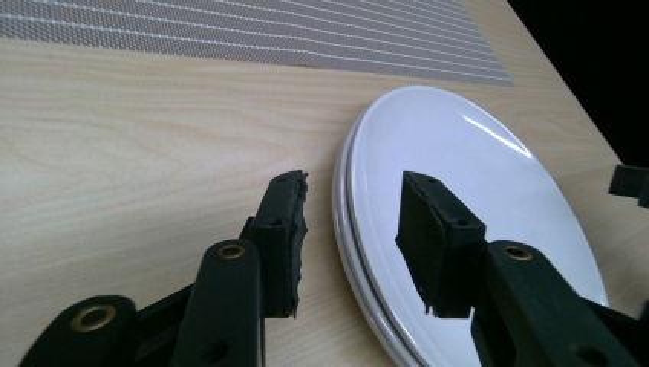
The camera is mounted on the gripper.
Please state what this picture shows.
The picture shows a black two-fingered gripper positioned over the edge of stacked white plates on a light wooden surface.
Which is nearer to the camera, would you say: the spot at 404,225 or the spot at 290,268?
spot at 290,268
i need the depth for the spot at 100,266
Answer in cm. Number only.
12.2
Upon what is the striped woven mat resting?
The striped woven mat is resting on the light wooden surface.
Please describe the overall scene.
A black gripper with two jaws extends into view above a light wood-grain surface. White plates are stacked on the surface, with one jaw above them and the other to their left. A grey woven mat with pale stripes lies at the top of the view, and the area beyond the edge of the surface is dark.
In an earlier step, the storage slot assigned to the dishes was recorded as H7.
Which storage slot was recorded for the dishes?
The storage slot recorded for the dishes was H7.
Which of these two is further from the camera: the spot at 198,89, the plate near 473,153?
plate near 473,153
